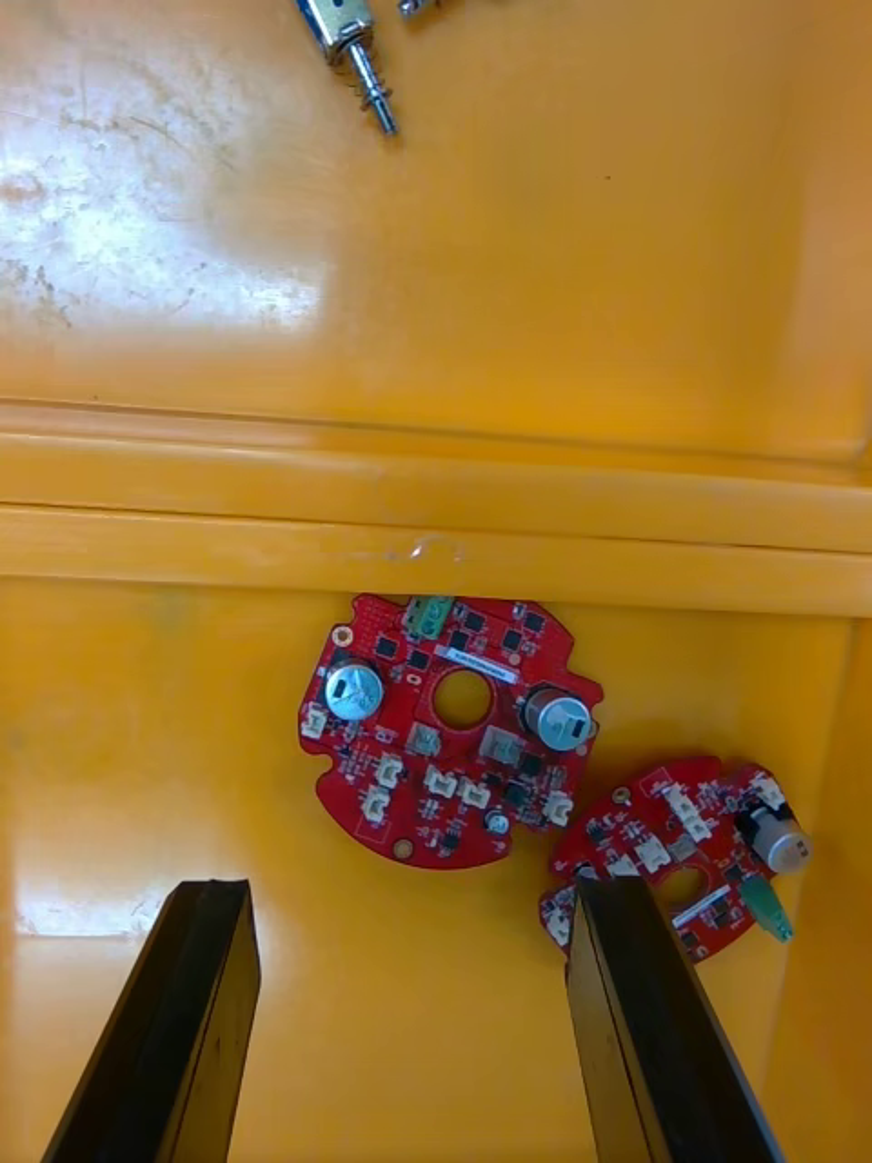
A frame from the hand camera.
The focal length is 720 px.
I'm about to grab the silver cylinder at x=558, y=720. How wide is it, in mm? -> The silver cylinder at x=558, y=720: about 20 mm.
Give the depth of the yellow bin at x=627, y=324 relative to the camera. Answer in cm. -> That's 21 cm.
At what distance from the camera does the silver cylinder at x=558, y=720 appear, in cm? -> 21 cm.
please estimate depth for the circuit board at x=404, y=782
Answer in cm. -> It's 22 cm away.
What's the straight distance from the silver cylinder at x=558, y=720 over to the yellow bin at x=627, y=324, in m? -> 0.12 m
